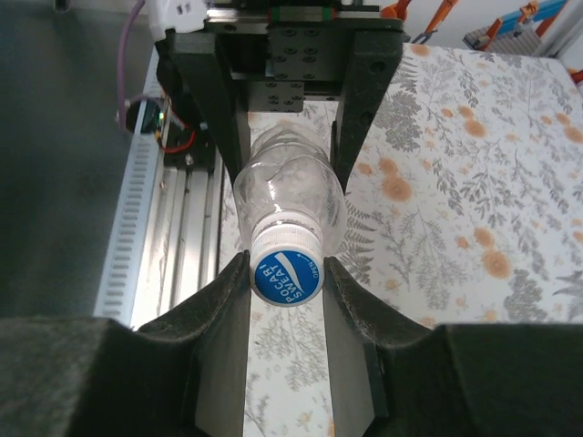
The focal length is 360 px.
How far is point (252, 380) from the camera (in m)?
0.102
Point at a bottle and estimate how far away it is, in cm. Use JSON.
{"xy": [290, 204], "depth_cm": 16.3}
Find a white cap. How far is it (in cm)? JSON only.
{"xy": [286, 263], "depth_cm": 13.4}
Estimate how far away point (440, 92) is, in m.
0.666
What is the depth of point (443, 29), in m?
0.783
